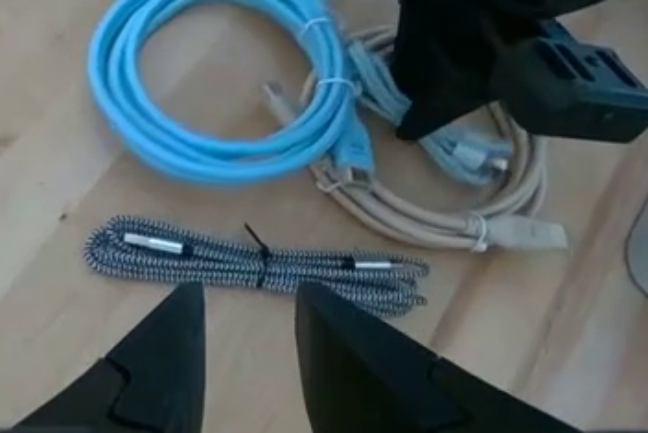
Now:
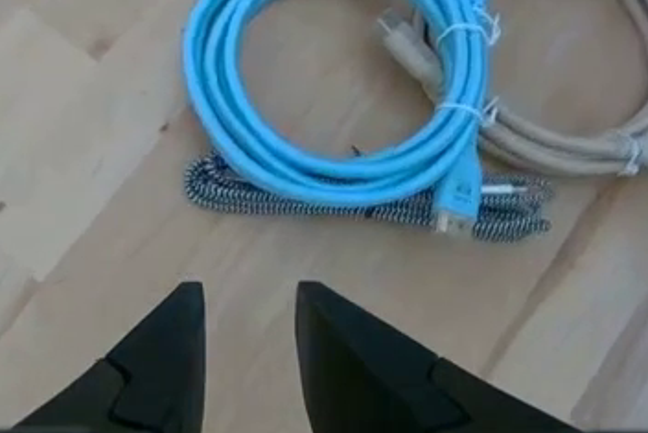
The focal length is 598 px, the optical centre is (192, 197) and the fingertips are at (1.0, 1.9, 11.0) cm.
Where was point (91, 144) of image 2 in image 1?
out of view
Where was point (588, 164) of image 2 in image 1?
[444, 238]
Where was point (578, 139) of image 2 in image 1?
[437, 214]
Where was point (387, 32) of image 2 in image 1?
[271, 96]
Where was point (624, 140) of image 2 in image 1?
[475, 219]
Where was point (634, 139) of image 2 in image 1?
[484, 219]
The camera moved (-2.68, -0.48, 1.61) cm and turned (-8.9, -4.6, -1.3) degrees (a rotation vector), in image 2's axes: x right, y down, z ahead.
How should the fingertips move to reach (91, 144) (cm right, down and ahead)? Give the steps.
In image 1: out of view, so can't triangulate
Depth ≈ 28.2 cm
Right of the camera = (x - centre x) · depth / focal length = (91 - 192) · 28.2 / 598 = -4.8 cm
Down from the camera = (y - centre y) · depth / focal length = (144 - 197) · 28.2 / 598 = -2.5 cm
Offset = (right, down, depth) - fingertips = (-4.8, -2.5, 28.2) - (1.0, 1.9, 11.0) = (-5.8, -4.4, 17.2) cm
Would the fingertips close on that exact spot? no
